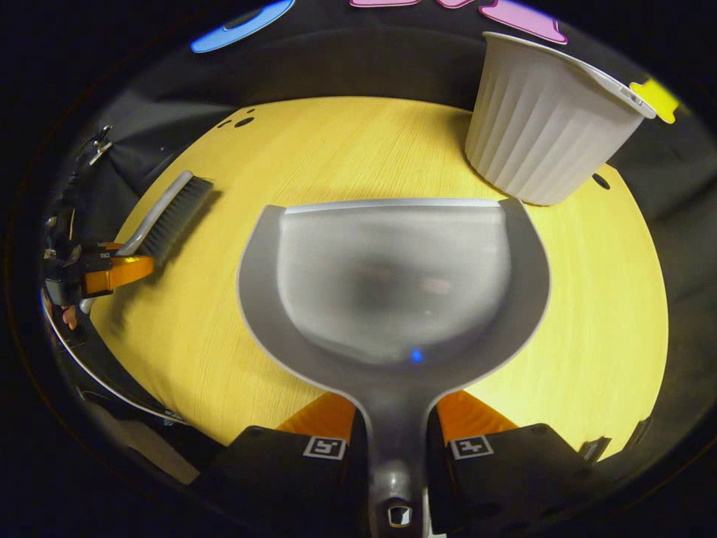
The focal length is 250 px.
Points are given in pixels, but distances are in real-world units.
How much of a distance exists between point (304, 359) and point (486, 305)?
0.414 feet

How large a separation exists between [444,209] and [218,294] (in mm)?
219

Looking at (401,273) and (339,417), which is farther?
(401,273)

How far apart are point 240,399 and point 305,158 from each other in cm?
30.6

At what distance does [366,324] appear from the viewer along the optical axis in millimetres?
159

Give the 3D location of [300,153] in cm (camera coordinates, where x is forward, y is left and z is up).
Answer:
(27.8, 8.2, 17.3)

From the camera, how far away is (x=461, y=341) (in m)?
0.14

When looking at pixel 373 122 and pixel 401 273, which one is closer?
pixel 401 273

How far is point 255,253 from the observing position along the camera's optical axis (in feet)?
0.52

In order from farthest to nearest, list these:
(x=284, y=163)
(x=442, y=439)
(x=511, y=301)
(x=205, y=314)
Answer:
(x=284, y=163) > (x=205, y=314) > (x=511, y=301) > (x=442, y=439)

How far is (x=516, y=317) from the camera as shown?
0.396ft

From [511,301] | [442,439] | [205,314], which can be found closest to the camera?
[442,439]

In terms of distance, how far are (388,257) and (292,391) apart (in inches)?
5.54

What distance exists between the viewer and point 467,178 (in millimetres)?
232

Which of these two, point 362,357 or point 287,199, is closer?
point 362,357

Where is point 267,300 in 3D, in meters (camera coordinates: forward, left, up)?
(0.154, 0.063, -0.023)

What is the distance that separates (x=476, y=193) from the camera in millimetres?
223

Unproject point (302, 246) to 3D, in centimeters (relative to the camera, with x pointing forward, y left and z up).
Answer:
(18.5, 4.5, 2.0)

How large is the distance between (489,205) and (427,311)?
0.11 meters

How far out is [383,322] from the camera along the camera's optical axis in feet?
0.52

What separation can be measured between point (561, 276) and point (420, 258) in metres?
0.15

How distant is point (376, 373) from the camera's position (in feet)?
0.44

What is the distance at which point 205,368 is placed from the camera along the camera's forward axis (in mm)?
174
